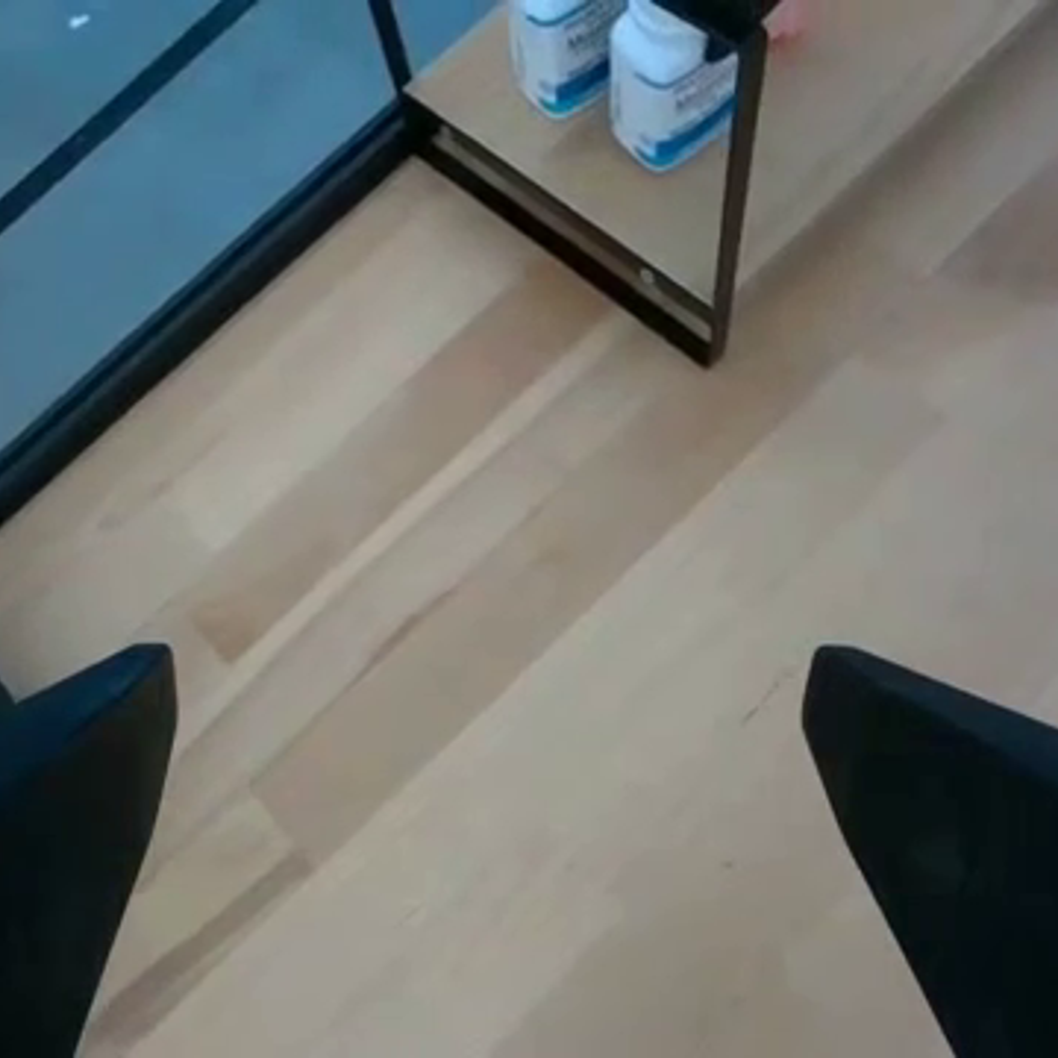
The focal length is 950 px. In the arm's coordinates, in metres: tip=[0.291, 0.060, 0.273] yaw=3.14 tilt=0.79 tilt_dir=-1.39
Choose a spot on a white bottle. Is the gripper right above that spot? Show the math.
White bottle: at (674, 89)
Spot straight below the gripper: (560, 888)
Offset right in the picture: about 0.065 m
Offset up in the picture: about 0.271 m
Picture right, in the arm's axes = (cos(yaw), sin(yaw)) = (cos(3.14), sin(3.14)) = (-1.000, 0.002)
Picture up, in the arm's axes = (-sin(yaw), cos(yaw)) = (-0.002, -1.000)
Move = offset right * picture right + offset up * picture up = 0.065 * (-1.000, 0.002) + 0.271 * (-0.002, -1.000) = (-0.066, -0.271) m
Target = tip + move = (0.291, 0.060) + (-0.066, -0.271) = (0.225, -0.211) m
Distance to move = sqrt((-0.066)^2 + (-0.271)^2) = 0.279 m
Lined up (within 0.02 m)? 0.279 >= 0.02, so no
